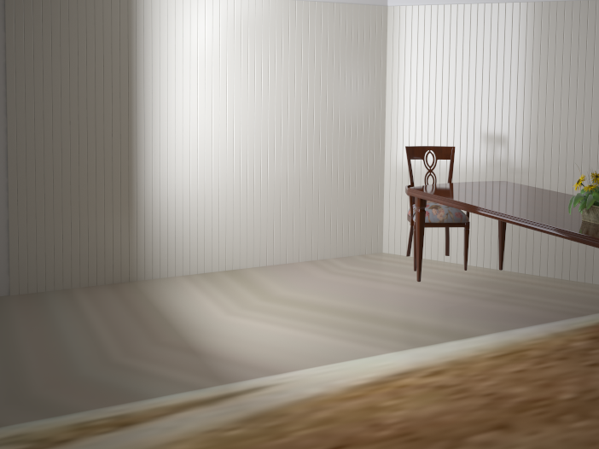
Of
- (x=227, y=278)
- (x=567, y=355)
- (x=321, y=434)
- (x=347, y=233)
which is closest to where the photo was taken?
(x=321, y=434)

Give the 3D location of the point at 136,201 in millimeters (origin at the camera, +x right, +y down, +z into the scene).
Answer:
(-1094, -158, 5164)

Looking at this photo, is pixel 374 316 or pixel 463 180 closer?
pixel 374 316

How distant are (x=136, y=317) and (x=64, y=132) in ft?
4.27

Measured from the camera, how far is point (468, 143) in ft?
18.1

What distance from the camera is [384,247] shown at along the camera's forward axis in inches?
238

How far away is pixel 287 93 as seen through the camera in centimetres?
547

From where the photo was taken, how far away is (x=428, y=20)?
5513mm

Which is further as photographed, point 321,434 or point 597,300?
point 597,300

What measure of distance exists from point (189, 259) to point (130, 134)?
0.97 metres

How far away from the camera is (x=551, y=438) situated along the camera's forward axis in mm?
3077

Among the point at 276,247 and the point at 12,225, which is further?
the point at 276,247

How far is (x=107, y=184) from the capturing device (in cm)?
507

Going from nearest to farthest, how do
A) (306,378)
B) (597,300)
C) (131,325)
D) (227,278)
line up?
1. (306,378)
2. (131,325)
3. (597,300)
4. (227,278)

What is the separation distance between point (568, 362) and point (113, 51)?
332 centimetres

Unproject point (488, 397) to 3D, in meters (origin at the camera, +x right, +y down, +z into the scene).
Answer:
(0.85, 0.77, 3.45)

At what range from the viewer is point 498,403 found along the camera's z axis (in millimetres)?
3389

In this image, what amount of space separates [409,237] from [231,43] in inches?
71.9

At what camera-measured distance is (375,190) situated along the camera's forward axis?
5.94m

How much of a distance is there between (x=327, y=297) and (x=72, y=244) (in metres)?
1.69

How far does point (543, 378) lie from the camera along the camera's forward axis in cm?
364

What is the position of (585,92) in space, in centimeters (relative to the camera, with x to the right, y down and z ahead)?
(196, -89, 499)

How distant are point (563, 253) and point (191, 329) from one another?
105 inches
